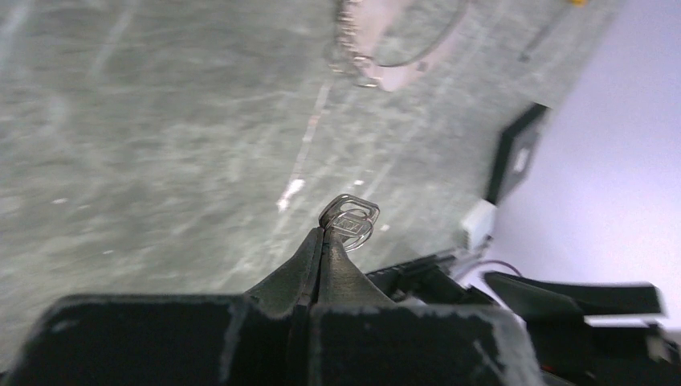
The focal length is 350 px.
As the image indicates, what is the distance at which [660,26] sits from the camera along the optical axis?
610 millimetres

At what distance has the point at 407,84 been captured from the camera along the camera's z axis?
0.32m

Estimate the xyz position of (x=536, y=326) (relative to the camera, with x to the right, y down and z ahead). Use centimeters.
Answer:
(17.2, 11.4, 29.9)

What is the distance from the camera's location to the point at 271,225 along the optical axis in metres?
0.29

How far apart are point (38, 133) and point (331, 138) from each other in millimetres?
186

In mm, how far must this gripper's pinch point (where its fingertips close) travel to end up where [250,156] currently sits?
117

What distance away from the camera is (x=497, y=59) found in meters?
0.40

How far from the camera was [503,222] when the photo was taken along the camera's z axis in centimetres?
79.2

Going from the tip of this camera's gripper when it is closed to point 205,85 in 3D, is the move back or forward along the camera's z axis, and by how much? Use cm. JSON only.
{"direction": "forward", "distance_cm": 4.7}

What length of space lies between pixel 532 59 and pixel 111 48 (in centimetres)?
49.7

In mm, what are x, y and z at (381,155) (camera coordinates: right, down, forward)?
(42, -40, 348)

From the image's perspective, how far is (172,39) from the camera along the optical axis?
174 millimetres

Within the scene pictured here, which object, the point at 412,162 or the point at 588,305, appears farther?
the point at 412,162

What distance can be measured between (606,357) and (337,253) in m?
0.27

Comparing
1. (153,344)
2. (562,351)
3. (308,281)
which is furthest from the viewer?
(562,351)

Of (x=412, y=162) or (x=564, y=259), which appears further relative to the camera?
(x=564, y=259)

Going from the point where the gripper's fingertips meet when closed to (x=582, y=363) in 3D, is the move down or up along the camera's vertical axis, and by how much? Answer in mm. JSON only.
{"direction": "down", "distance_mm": 111}

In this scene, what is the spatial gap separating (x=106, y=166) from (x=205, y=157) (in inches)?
2.13

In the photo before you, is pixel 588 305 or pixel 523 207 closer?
pixel 588 305

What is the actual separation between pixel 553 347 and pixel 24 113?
14.77 inches

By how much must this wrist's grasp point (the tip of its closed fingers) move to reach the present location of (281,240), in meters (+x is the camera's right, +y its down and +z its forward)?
(-0.046, 0.023, 0.161)

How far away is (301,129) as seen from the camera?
26.1 cm

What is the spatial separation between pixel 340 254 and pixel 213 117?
14.2cm

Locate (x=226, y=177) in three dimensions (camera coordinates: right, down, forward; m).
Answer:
(-0.078, -0.012, 0.238)

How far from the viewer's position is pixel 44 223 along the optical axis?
178 millimetres

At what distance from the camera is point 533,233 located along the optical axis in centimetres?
75.0

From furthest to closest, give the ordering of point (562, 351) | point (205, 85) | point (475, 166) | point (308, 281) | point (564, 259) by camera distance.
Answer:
point (564, 259), point (475, 166), point (562, 351), point (205, 85), point (308, 281)
